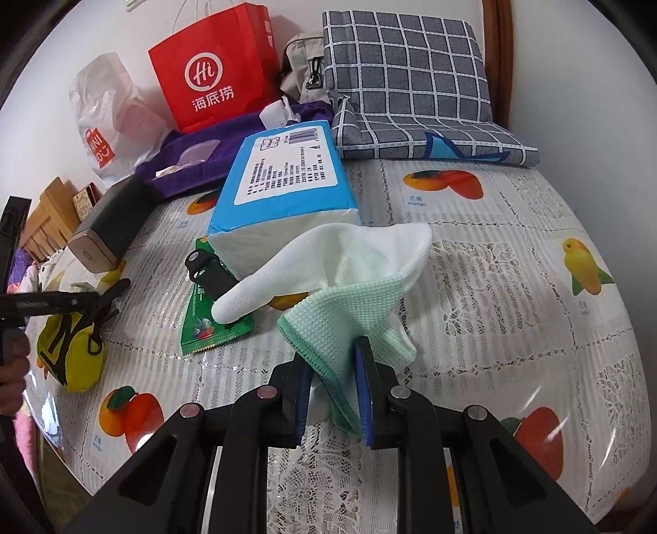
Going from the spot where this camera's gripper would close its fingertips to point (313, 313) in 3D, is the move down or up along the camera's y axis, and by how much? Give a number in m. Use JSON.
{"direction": "up", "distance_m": 0.023}

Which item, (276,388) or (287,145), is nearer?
(276,388)

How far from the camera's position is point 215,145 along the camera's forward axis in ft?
1.23

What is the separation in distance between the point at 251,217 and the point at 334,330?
0.08 metres

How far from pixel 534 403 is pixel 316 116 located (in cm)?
39.0

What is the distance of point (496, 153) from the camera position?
0.23 meters

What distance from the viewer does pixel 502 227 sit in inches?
7.10

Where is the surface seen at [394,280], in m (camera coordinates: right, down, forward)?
(0.025, 0.000, 0.100)

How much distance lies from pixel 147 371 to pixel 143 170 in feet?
1.26

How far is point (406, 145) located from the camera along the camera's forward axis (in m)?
0.24

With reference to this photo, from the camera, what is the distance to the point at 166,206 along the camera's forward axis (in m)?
0.28

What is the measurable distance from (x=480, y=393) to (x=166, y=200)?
1.319ft

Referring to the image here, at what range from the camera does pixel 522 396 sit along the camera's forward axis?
10.1 centimetres

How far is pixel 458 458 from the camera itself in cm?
5.2

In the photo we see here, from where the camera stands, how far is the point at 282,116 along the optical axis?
0.938ft

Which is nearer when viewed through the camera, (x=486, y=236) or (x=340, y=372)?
(x=340, y=372)

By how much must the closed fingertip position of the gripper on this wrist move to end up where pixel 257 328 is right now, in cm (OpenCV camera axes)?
(-4.9, -0.6, 2.3)

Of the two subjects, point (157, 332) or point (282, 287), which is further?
point (157, 332)

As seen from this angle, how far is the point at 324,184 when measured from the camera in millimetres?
140

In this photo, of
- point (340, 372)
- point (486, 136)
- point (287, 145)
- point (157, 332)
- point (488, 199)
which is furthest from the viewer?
point (486, 136)

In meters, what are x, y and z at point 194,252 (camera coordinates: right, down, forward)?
(-0.119, -0.023, 0.192)

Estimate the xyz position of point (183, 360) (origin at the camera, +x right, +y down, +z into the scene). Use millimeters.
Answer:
(-102, 55, 143)

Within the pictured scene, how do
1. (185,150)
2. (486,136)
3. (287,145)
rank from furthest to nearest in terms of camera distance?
(185,150)
(486,136)
(287,145)

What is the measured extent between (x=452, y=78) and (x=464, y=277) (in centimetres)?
35.5

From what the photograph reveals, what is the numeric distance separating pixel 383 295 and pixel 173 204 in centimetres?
31.1

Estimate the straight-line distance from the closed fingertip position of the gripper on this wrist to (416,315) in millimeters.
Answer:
53

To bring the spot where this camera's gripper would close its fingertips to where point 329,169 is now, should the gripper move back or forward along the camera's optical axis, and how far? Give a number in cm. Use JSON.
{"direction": "forward", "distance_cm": 2.1}
